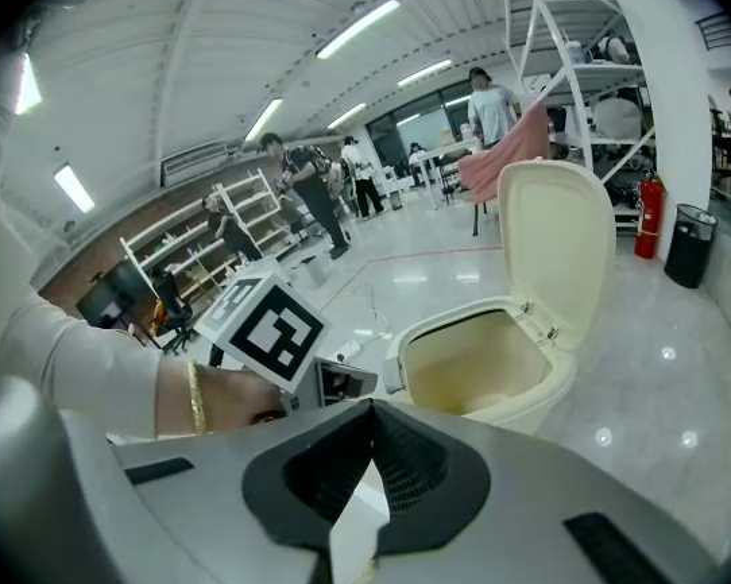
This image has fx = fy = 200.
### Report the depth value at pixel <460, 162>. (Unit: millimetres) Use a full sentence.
Looking through the camera, pixel <460, 162> is about 1230 mm away.

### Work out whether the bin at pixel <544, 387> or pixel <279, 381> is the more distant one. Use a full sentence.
Between the bin at pixel <544, 387> and pixel <279, 381>, the one lying at greater depth is the bin at pixel <544, 387>.

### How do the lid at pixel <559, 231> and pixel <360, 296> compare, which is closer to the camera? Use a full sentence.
The lid at pixel <559, 231> and pixel <360, 296> differ in depth, and the closer of them is the lid at pixel <559, 231>.

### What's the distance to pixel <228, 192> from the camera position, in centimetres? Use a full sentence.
Pixel <228, 192> appears at a camera distance of 336.7 cm.

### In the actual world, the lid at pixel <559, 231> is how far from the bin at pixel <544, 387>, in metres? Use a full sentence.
distance from the lid at pixel <559, 231> to the bin at pixel <544, 387> is roughly 0.185 m

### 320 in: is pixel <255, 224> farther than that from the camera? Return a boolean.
False

